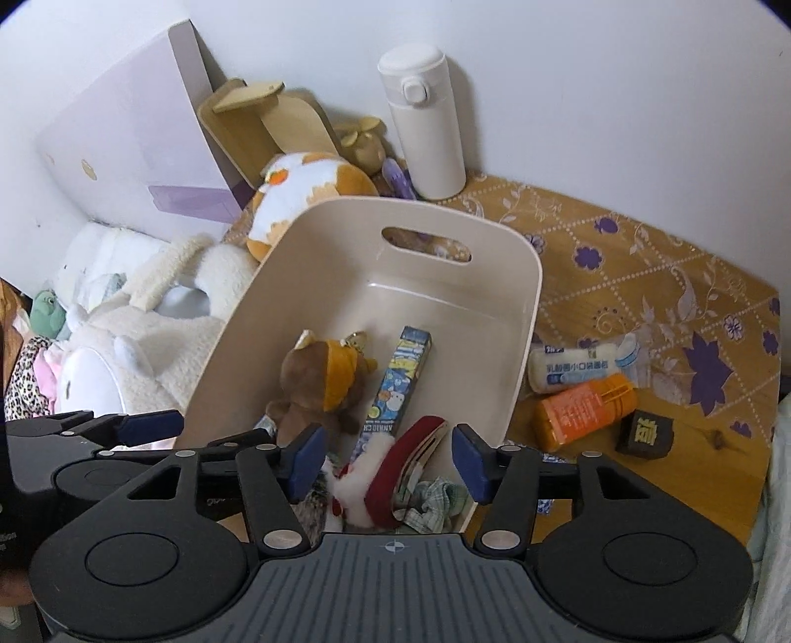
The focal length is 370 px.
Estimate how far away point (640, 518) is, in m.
0.055
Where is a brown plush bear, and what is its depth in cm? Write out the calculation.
Location: (322, 376)
Opposite edges: (280, 377), (359, 400)
Size in the image = √((359 − 280)² + (400 − 377)²) = 82 px
True size ≈ 6.8 cm
Depth = focal length × true size ÷ size in the image = 370 × 6.8 ÷ 82 = 30.7 cm
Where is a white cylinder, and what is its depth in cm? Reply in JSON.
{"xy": [416, 76], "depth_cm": 25.7}
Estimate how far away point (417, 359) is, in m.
0.313
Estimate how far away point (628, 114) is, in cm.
24.2
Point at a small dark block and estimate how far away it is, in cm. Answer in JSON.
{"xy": [646, 434], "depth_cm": 23.7}
